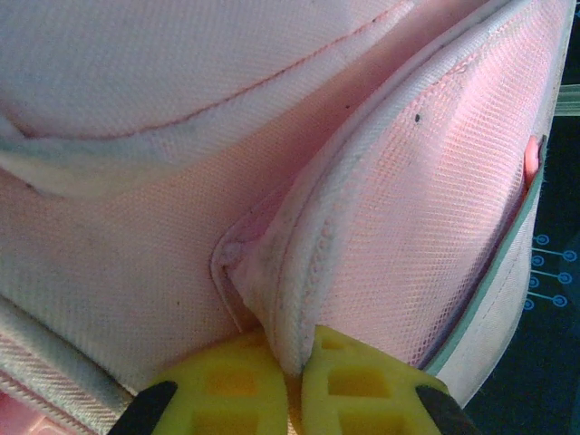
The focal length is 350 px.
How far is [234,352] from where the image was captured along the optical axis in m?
0.07

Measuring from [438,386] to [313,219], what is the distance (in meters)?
0.04

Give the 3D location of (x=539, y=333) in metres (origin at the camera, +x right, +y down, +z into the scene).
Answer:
(0.387, 0.180, 0.541)

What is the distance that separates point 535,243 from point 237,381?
0.67 m

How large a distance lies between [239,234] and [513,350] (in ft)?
2.07

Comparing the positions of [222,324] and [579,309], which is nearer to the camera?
[222,324]

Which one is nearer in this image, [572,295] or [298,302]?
[298,302]

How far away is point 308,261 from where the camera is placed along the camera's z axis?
0.228ft

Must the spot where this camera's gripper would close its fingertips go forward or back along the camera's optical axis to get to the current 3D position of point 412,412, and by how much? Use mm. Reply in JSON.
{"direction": "back", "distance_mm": 38}

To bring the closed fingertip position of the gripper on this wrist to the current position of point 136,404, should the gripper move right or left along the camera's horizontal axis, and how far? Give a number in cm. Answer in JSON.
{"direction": "left", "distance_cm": 2.6}

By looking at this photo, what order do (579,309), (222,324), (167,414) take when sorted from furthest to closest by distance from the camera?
(579,309)
(222,324)
(167,414)

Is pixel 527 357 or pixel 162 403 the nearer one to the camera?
pixel 162 403

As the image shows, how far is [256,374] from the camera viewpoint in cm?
6.7

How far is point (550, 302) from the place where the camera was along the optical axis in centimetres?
54.6

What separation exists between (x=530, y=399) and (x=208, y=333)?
63.0 centimetres

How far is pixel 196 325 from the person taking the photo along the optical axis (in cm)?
7.9

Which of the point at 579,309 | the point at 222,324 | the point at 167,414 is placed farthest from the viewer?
the point at 579,309

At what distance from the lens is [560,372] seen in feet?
1.68

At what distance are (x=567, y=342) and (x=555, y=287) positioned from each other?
0.264ft

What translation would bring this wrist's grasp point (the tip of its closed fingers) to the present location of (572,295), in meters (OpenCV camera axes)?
(0.431, 0.087, 0.441)

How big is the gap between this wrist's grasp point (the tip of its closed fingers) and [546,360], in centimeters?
60.7

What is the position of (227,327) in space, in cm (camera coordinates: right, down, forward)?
(-1.5, 2.6, 8.2)

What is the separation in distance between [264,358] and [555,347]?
2.066 feet

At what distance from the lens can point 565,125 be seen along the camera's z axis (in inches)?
24.12

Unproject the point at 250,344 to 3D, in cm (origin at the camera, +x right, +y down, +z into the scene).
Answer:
(-0.9, 2.9, 7.9)

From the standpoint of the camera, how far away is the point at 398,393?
2.35 inches

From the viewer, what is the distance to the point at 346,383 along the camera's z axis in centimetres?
6.9
